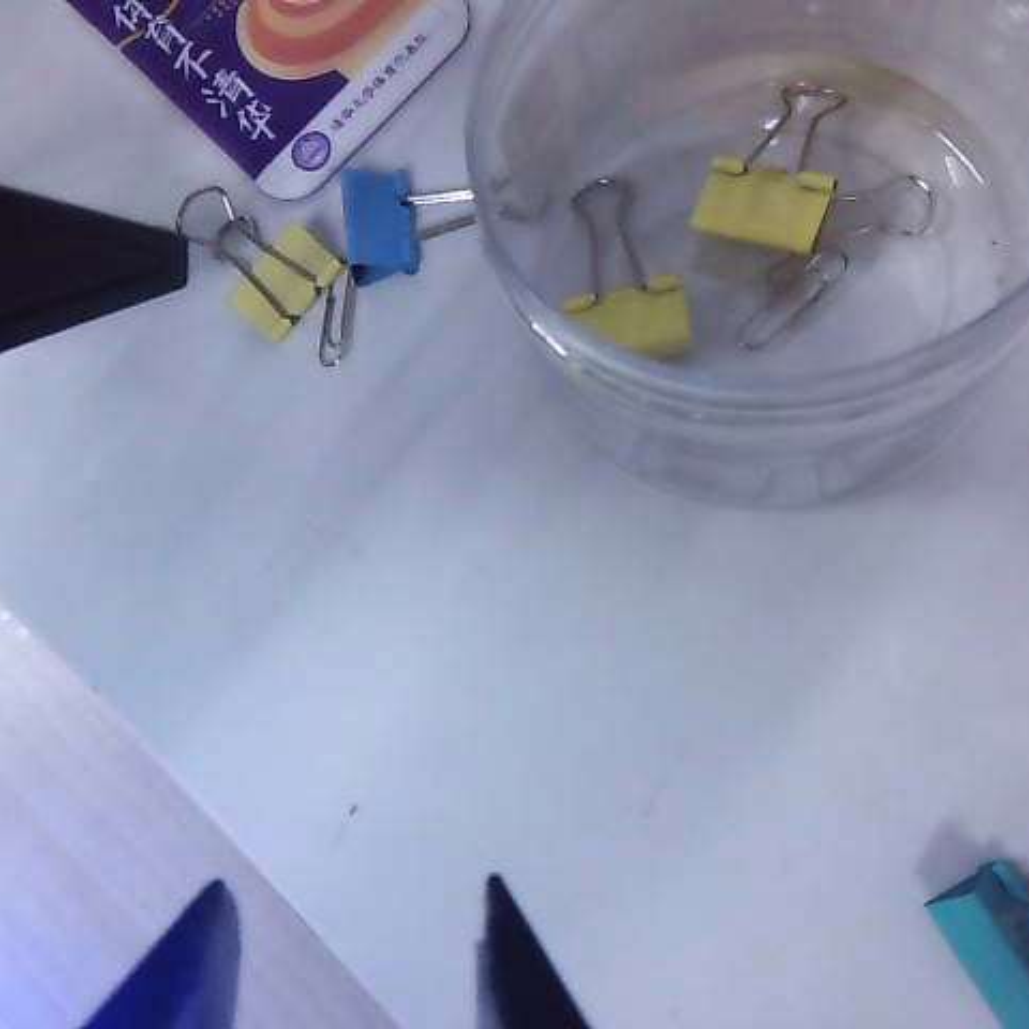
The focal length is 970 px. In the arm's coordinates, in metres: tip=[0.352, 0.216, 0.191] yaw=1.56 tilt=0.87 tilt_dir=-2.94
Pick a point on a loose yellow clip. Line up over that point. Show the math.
Loose yellow clip: pixel (284, 281)
Spot straight below the gripper: (541, 853)
Error right in the image ≈ -0.062 m
Error up in the image ≈ 0.130 m
Image right, in the arm's axes = (cos(yaw), sin(yaw)) = (cos(1.56), sin(1.56)) = (0.011, 1.000)
Image up, in the arm's axes = (-sin(yaw), cos(yaw)) = (-1.000, 0.011)
Move = error right · image right + error up · image up = -0.062 · (0.011, 1.000) + 0.130 · (-1.000, 0.011) = (-0.131, -0.061) m
Goal = tip + move = (0.352, 0.216) + (-0.131, -0.061) = (0.221, 0.155) m
Length of the move = √((-0.131)² + (-0.061)²) = 0.145 m
Lined up before the move (within 0.02 m)? 0.145 ≥ 0.02, so no
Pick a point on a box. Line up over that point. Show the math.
Box: pixel (809, 239)
Spot straight below the gripper: (541, 853)
Error right in the image ≈ 0.058 m
Error up in the image ≈ 0.119 m
Image right, in the arm's axes = (cos(yaw), sin(yaw)) = (cos(1.56), sin(1.56)) = (0.011, 1.000)
Image up, in the arm's axes = (-sin(yaw), cos(yaw)) = (-1.000, 0.011)
Move = error right · image right + error up · image up = 0.058 · (0.011, 1.000) + 0.119 · (-1.000, 0.011) = (-0.118, 0.059) m
Goal = tip + move = (0.352, 0.216) + (-0.118, 0.059) = (0.234, 0.275) m
Length of the move = √((-0.118)² + 0.059²) = 0.132 m
Lined up before the move (within 0.02 m)? 0.132 ≥ 0.02, so no
